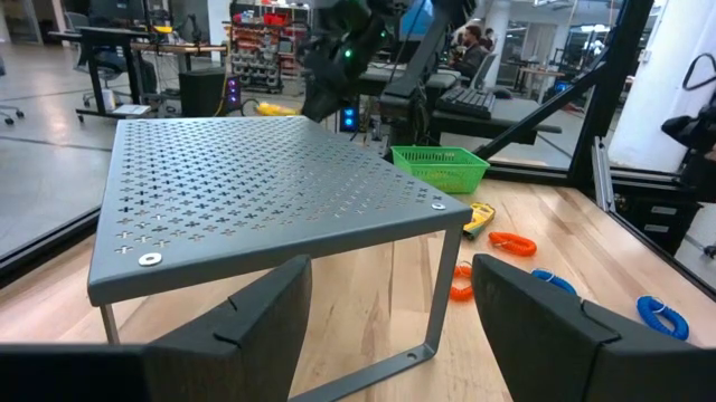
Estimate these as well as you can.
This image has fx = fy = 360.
Q1. Can you tell how far the point at (647, 94) is from the camera?
A. 550.3cm B. 320.7cm
A1. B. 320.7cm

Q2. I'm checking: the point at (69, 198) further than 410cm from the camera?
A. Yes B. No
A2. B. No

Q3. Along the optical axis, what's the offset from the point at (147, 329) to the point at (430, 89)?
A. 46.2cm B. 19.6cm C. 71.0cm D. 30.1cm
A3. C. 71.0cm

Q4. How far back from the lens is the grey perforated shelf at pixel (269, 191)?
A. 9.1cm B. 23.4cm C. 5.7cm D. 14.6cm
A4. B. 23.4cm

Q5. From where this photo was taken, how far away is the point at (124, 70)?
A. 346.8cm B. 177.6cm C. 677.1cm
A5. A. 346.8cm

Q6. Estimate the distance between the camera and the point at (261, 304).
A. 33.1cm B. 7.2cm C. 15.4cm
A6. B. 7.2cm

